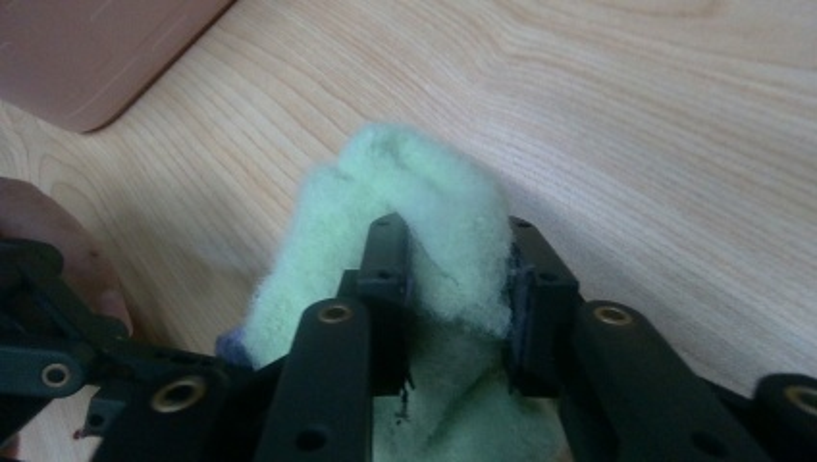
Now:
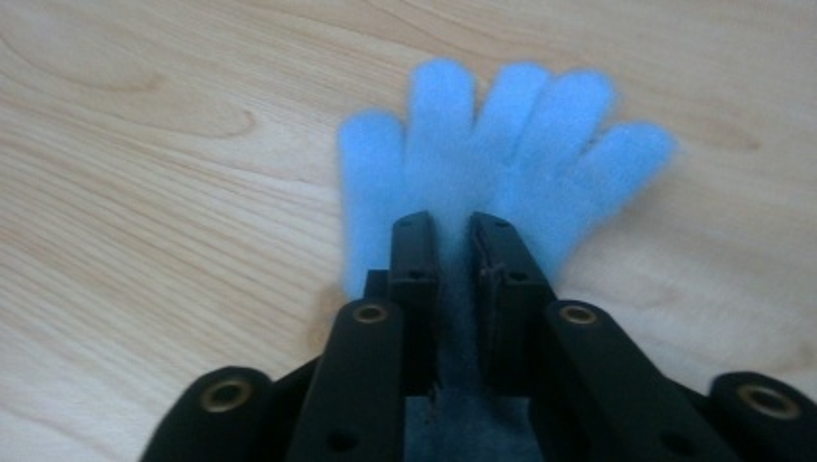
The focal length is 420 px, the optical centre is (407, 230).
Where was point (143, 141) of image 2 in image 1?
[711, 70]
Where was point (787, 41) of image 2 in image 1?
out of view
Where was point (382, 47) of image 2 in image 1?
out of view
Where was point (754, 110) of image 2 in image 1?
out of view
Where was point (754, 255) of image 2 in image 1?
out of view
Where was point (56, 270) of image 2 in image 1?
[636, 190]
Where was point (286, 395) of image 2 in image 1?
on the gripper
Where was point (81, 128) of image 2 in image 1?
[631, 52]
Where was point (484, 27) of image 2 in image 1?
out of view
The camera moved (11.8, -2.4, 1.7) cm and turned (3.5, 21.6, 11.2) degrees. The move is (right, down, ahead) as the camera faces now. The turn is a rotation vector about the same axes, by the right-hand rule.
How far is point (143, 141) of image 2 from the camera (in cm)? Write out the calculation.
In image 1: (711, 70)
Lens distortion: small
Corrected for the turn = (711, 70) rotated by (-3.5, -21.6, -11.2) degrees = (485, 88)
Shift in x = 485 - 143 = 342 px
Pixels from centre = 485 - 407 = 78 px
Depth = (focal length * move right - pixels from centre * move ahead) / shift = (420 * 11.8 - 78 * 1.7) / 342 = (4956 - 132.6) / 342 = 4823.4 / 342 = 14.1 cm
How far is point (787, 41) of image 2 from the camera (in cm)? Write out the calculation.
In image 1: out of view, so can't triangulate
Depth by eye: about 14.1 cm
